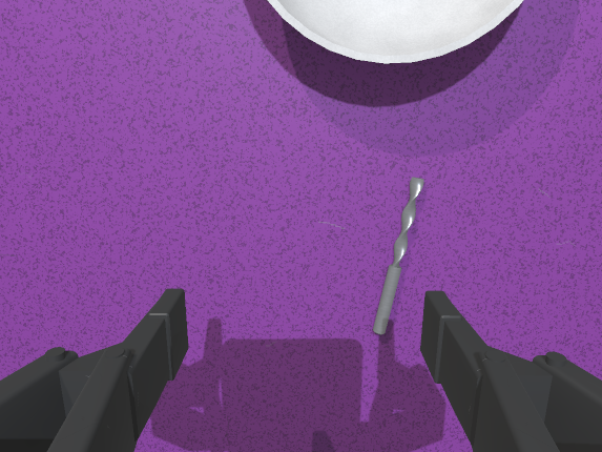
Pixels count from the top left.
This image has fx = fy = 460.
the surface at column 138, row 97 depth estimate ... 8.8 inches
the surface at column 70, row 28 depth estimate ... 8.5 inches
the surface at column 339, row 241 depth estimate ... 9.3 inches
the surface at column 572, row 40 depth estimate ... 8.3 inches
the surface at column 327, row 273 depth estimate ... 9.5 inches
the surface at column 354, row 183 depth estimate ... 9.0 inches
